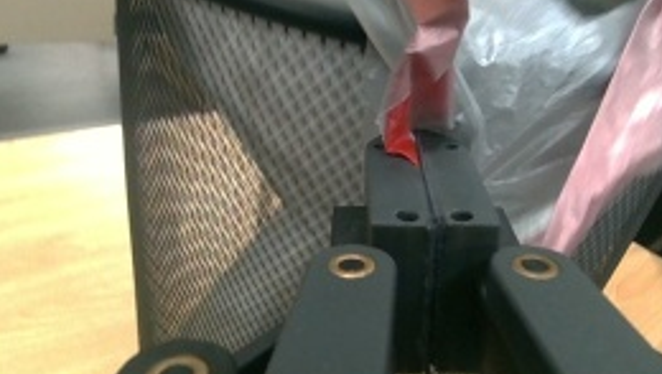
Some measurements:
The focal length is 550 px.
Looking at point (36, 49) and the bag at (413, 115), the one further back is point (36, 49).
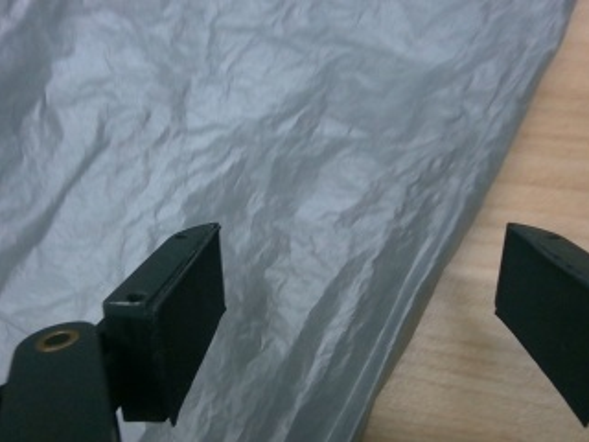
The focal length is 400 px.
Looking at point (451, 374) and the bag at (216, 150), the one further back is the bag at (216, 150).
